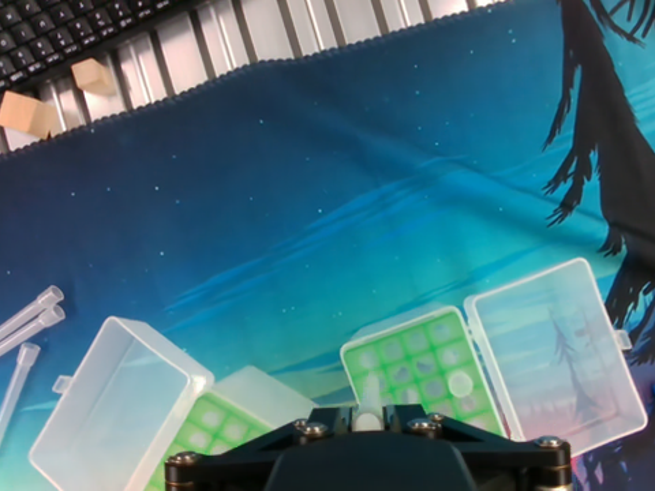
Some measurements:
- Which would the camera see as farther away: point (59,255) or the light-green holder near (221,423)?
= point (59,255)
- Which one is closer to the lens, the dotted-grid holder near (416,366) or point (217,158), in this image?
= dotted-grid holder near (416,366)
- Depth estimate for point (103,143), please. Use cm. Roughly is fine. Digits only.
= 58
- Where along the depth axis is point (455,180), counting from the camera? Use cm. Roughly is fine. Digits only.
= 54
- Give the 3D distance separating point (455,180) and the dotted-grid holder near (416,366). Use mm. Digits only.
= 197
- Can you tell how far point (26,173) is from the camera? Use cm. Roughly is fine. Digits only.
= 59
